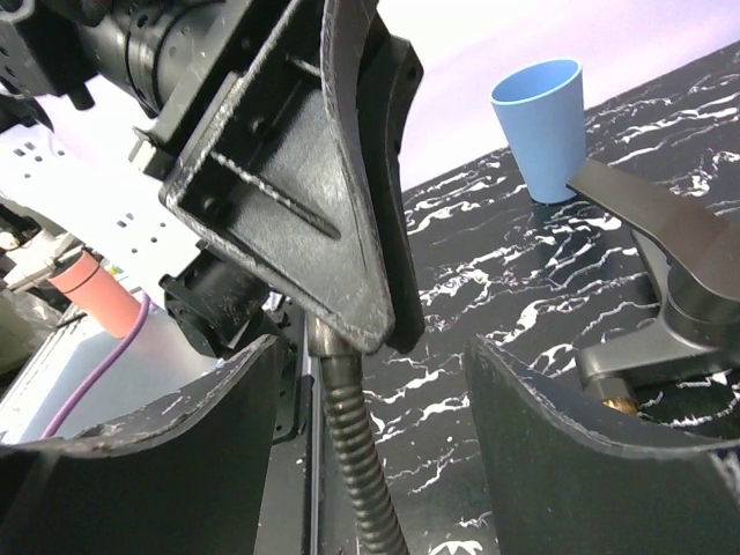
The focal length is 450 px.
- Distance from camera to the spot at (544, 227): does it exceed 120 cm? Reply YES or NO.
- NO.
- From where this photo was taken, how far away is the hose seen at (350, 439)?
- 14.4 cm.
